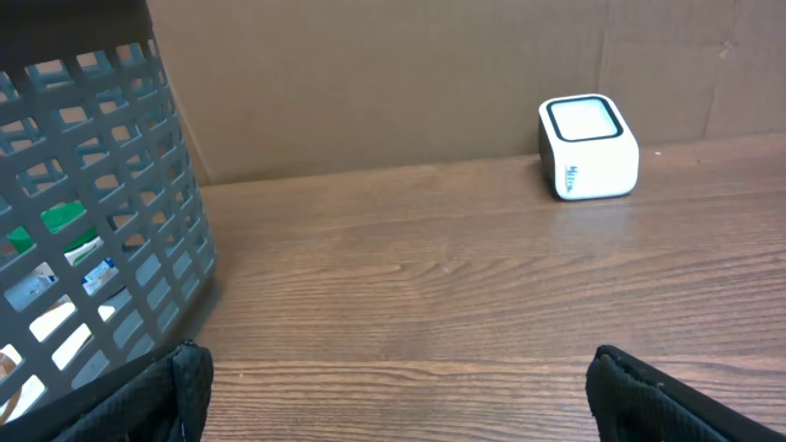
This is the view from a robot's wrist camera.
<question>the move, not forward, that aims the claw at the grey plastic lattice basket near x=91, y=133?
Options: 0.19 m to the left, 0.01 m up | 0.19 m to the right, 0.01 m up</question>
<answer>0.19 m to the left, 0.01 m up</answer>
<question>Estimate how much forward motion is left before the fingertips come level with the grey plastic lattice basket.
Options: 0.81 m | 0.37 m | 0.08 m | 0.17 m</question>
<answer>0.17 m</answer>
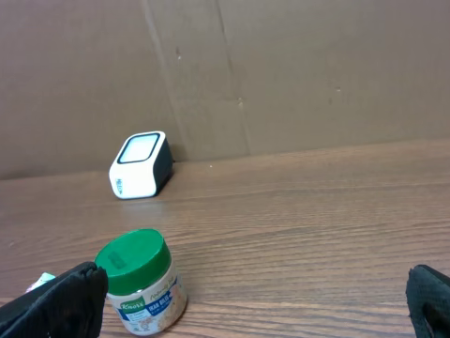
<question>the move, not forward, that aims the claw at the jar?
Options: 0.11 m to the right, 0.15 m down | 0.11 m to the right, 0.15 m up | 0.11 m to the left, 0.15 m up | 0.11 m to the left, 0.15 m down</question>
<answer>0.11 m to the left, 0.15 m down</answer>
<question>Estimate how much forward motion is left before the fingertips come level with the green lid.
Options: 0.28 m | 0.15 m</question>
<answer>0.15 m</answer>
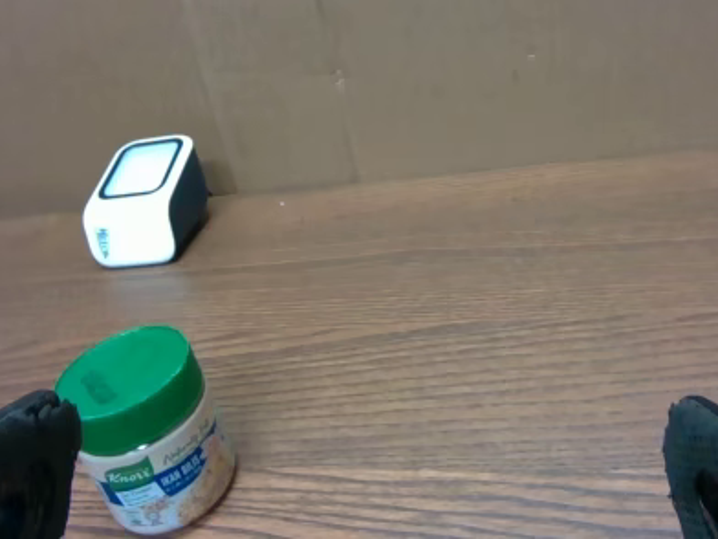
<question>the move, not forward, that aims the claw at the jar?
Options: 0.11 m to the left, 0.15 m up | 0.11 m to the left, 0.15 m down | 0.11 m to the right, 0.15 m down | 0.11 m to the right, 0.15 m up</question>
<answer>0.11 m to the left, 0.15 m down</answer>
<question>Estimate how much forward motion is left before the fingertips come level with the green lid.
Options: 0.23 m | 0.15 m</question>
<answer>0.15 m</answer>
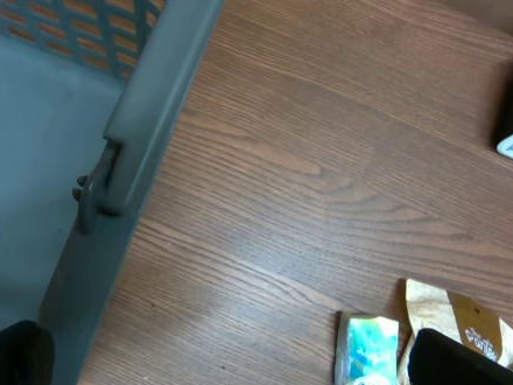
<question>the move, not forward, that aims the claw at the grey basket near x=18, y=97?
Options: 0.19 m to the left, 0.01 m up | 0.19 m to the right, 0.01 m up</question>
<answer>0.19 m to the left, 0.01 m up</answer>
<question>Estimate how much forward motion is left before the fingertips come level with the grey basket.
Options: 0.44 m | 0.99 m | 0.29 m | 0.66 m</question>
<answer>0.29 m</answer>
